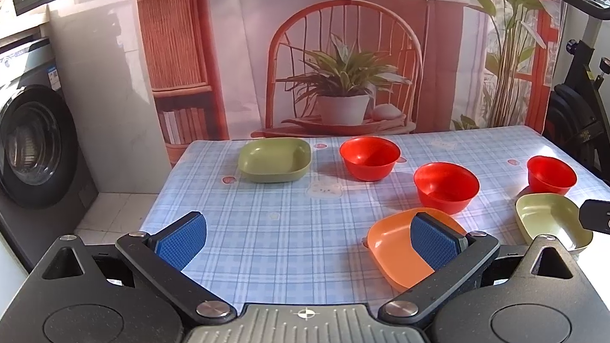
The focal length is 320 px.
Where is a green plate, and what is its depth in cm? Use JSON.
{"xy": [271, 159], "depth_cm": 70.4}
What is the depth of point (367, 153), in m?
0.668
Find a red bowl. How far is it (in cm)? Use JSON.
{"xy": [446, 186], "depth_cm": 55.8}
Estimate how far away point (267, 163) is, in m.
0.691
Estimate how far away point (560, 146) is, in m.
0.882
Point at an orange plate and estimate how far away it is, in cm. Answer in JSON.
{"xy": [392, 252], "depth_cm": 44.1}
